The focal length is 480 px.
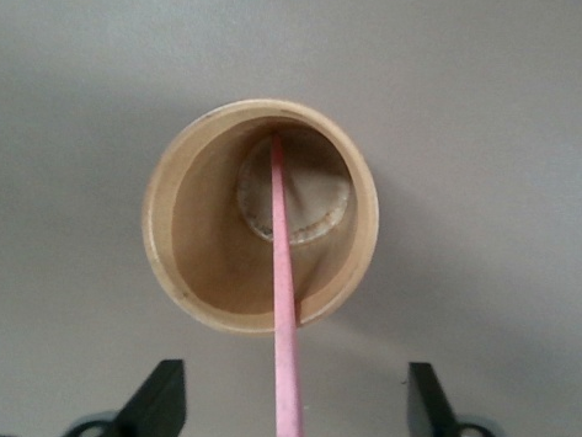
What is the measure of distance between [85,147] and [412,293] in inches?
8.62

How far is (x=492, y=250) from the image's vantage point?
28.1 cm

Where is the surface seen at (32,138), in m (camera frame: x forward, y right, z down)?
(0.300, -0.156, -0.049)

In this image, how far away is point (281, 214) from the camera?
0.208m

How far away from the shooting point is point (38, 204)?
30.7 cm

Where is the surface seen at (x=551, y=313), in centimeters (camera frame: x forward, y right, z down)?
(28.4, 16.2, 5.9)

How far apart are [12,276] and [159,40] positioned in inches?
6.91

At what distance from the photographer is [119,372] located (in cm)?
32.0

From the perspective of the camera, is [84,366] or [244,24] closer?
[244,24]

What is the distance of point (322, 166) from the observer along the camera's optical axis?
26.6 cm

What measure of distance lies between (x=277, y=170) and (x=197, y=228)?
5.5 centimetres

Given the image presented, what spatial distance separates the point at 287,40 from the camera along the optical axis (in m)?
0.275

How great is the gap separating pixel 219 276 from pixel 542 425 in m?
0.240

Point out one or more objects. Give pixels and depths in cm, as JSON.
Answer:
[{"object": "chopstick", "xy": [287, 341], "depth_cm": 15.5}, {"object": "orange-brown cup", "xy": [187, 243], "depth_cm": 18.8}]

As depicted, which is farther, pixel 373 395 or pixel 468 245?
pixel 373 395

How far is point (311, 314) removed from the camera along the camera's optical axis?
168 mm

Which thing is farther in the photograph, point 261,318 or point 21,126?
point 21,126

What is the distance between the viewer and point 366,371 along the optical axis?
0.302 meters
